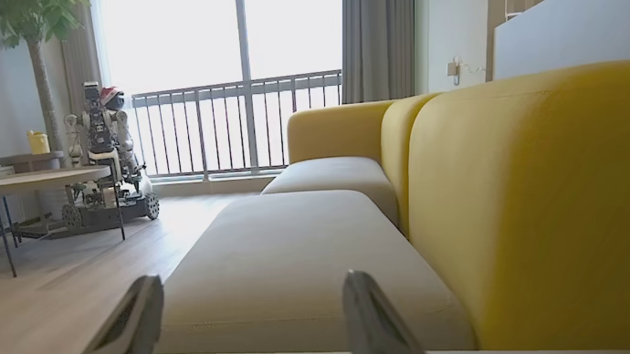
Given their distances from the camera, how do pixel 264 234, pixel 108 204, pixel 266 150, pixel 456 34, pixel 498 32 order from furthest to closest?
pixel 266 150, pixel 108 204, pixel 456 34, pixel 498 32, pixel 264 234

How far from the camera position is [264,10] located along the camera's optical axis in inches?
134.09

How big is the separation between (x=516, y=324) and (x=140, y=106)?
3.454 metres

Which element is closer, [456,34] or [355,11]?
[456,34]

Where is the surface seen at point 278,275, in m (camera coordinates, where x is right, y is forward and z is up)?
(-0.066, 0.825, -0.182)

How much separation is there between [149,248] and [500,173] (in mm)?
1915

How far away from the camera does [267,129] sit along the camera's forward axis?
3.451m

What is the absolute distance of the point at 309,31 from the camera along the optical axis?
339.3 centimetres

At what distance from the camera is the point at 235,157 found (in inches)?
138.00

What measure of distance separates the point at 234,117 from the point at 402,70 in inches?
49.36

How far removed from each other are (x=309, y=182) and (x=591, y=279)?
1306mm

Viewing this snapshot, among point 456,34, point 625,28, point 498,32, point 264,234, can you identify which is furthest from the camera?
point 456,34

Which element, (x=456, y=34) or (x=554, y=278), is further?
(x=456, y=34)

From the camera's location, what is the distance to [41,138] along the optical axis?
8.524ft

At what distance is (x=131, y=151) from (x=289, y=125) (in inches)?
40.17

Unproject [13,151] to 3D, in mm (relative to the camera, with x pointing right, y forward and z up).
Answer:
(-1973, 2704, 176)

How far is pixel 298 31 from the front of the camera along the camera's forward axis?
340.0cm

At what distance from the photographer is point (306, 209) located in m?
1.327

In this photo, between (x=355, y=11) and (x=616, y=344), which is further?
(x=355, y=11)

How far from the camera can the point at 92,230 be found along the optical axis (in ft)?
8.448

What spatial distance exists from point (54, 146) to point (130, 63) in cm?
100.7

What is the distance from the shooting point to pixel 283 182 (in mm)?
1917

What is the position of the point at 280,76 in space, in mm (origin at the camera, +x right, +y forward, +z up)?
(-261, 3420, 751)
